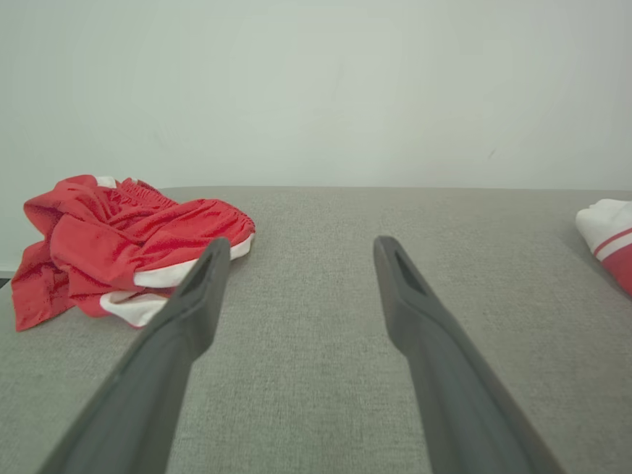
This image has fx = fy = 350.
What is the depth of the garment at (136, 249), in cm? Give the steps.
True size ≈ 19.3 cm
Opposite edges: (23, 253), (250, 246)
Size in the image = sqrt((250 - 23)^2 + (253 - 246)^2) = 227 px
Distance from the camera = focal length * true size / size in the image = 350 * 19.3 / 227 = 29.8 cm
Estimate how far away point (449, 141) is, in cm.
60.8
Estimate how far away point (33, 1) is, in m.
0.534
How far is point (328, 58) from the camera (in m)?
0.555
